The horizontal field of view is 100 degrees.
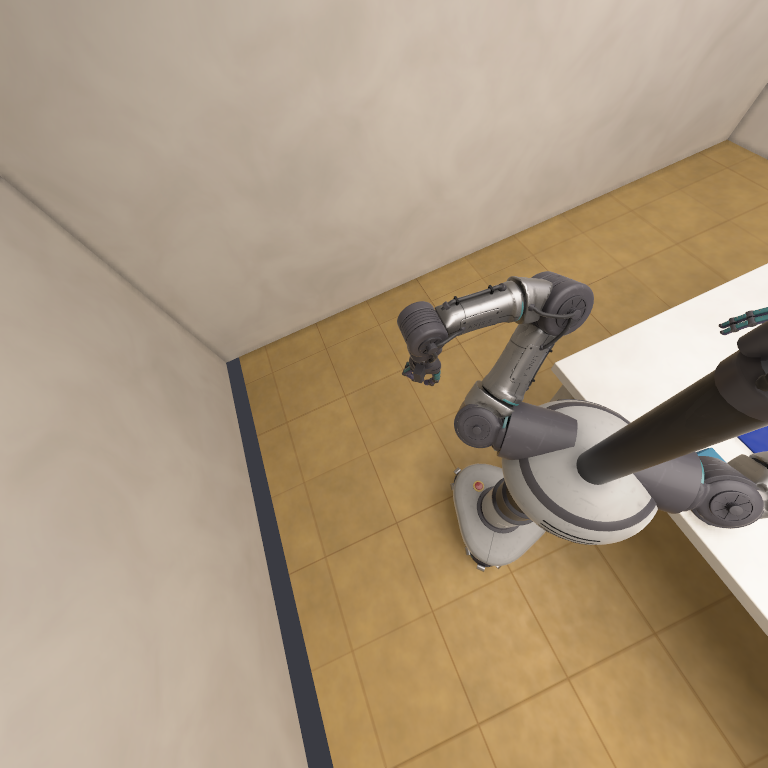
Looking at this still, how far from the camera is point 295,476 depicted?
182.3 cm

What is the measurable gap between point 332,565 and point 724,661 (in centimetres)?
162.1

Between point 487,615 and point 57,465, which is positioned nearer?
point 57,465

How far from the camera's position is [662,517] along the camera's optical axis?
1.458m

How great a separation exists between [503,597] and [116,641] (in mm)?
1397

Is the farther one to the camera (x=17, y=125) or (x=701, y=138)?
(x=701, y=138)

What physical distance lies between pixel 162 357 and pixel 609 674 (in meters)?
2.381

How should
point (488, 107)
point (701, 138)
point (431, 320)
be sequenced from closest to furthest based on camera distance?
point (431, 320) → point (488, 107) → point (701, 138)

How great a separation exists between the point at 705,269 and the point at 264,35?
261.9 centimetres

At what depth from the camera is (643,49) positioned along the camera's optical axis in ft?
5.362

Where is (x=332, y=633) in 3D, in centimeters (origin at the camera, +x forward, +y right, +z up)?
(146.7, -23.8, -115.2)

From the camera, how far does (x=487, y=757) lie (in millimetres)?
1215

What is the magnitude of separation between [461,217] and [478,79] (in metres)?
0.681

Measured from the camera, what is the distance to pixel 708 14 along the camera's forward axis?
1.620 metres

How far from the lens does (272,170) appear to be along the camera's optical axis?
1422mm

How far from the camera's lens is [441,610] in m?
1.439

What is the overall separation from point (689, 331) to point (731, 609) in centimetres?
117.7

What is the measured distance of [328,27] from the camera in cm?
113.2

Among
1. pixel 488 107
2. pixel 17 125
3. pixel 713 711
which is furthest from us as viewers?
pixel 488 107

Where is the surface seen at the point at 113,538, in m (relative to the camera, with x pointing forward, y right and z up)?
(0.931, -0.792, -0.453)

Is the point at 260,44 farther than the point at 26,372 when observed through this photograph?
Yes

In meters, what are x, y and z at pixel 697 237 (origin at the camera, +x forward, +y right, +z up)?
(2.096, 2.067, 0.966)

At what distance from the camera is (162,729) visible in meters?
0.833
